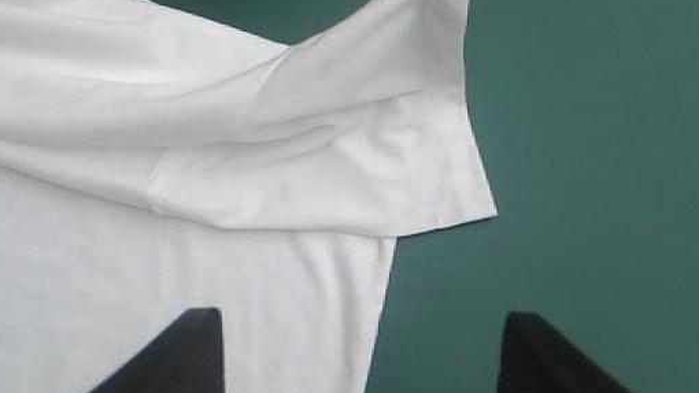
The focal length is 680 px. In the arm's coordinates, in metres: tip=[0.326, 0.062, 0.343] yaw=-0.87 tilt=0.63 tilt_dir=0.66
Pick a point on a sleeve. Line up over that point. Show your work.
Sleeve: at (370, 117)
Where the gripper would land: (337, 362)
Offset right in the image ~ 0.016 m
Offset up in the image ~ 0.143 m
Image right, in the arm's axes = (cos(yaw), sin(yaw)) = (cos(-0.87), sin(-0.87)) = (0.645, -0.764)
Image up, in the arm's axes = (-sin(yaw), cos(yaw)) = (0.764, 0.645)
Move = offset right * image right + offset up * image up = 0.016 * (0.645, -0.764) + 0.143 * (0.764, 0.645) = (0.120, 0.080) m
Target = tip + move = (0.326, 0.062) + (0.120, 0.080) = (0.446, 0.142) m
Distance to move = sqrt(0.120**2 + 0.080**2) = 0.144 m
Lined up to begin with (within 0.02 m)? 0.144 >= 0.02, so no
